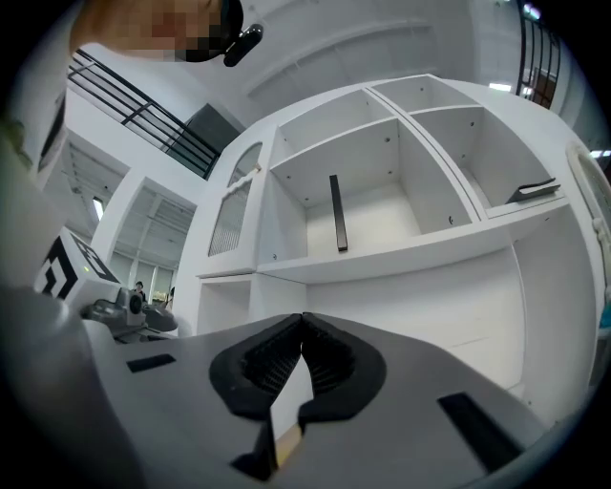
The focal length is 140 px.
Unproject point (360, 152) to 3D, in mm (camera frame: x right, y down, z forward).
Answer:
(161, -259, 361)

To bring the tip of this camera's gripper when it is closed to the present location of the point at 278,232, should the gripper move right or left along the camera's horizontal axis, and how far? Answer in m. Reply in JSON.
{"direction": "left", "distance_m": 0.066}

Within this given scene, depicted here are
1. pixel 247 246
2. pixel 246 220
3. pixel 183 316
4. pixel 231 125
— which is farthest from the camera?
pixel 231 125

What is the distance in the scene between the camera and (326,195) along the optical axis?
0.536 metres

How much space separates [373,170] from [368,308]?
42.6 centimetres

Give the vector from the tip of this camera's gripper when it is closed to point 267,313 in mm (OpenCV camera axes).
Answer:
(-74, 105, 186)

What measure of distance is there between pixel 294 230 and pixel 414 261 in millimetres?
356

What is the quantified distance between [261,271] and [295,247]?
18.9 centimetres

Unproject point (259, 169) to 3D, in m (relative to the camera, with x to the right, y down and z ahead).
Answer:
(-0.146, -0.234, 0.425)

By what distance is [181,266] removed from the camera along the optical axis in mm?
1231

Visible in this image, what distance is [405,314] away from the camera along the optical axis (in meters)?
0.315

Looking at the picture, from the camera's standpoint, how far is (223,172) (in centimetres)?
154.4

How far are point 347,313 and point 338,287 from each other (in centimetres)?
8.5

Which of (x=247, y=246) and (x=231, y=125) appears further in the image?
(x=231, y=125)

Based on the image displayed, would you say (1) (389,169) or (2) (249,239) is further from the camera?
(1) (389,169)

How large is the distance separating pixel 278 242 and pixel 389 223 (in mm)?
351

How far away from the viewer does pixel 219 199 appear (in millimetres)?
521

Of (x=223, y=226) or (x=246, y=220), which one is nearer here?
(x=246, y=220)

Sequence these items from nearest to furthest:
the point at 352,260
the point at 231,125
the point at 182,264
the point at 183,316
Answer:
the point at 352,260 → the point at 183,316 → the point at 182,264 → the point at 231,125

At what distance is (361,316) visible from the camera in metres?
0.370

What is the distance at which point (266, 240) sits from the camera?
0.344 metres

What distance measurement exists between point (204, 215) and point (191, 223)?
413 mm

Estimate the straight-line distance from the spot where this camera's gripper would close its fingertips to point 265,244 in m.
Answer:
0.250

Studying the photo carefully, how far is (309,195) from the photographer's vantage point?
0.535 meters

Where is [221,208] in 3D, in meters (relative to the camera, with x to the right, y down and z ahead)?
(-0.307, -0.124, 0.486)

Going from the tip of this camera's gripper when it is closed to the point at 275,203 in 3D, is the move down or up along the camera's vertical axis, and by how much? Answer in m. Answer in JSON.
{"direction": "up", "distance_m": 0.166}

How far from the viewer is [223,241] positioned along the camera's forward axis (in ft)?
1.281
